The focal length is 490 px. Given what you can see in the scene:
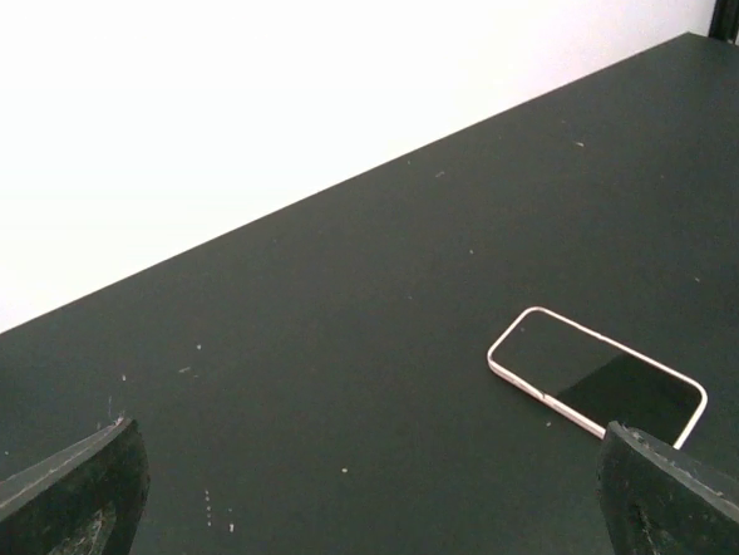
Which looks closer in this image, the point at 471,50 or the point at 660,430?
the point at 660,430

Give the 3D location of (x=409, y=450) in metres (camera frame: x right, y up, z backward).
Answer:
(0.032, -0.136, -0.386)

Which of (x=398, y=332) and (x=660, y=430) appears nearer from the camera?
(x=660, y=430)

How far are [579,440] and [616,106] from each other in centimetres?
48.9

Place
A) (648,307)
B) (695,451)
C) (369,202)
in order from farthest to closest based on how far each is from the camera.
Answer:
(369,202)
(648,307)
(695,451)

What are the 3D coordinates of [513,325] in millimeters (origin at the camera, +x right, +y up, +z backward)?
(127, -43, -435)

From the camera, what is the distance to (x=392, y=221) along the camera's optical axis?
0.595 meters

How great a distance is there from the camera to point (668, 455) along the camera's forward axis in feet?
0.252

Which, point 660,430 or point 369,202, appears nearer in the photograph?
point 660,430

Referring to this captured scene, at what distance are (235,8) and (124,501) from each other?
1.797 feet

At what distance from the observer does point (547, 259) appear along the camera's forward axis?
0.492m

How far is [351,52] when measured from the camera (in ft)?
1.937

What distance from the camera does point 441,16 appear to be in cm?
60.5

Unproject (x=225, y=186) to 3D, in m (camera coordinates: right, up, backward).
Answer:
(-0.184, 0.116, -0.629)

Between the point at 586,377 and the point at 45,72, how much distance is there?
0.579 meters

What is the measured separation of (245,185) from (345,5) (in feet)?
0.802

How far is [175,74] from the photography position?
53.3 centimetres

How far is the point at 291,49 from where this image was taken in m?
0.563

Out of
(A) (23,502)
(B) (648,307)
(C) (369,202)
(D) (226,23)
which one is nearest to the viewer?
(A) (23,502)

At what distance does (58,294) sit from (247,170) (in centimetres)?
29.3

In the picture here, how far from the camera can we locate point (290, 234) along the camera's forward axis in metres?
0.625

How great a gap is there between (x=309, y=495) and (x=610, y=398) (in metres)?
0.242

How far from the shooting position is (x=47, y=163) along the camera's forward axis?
536 mm
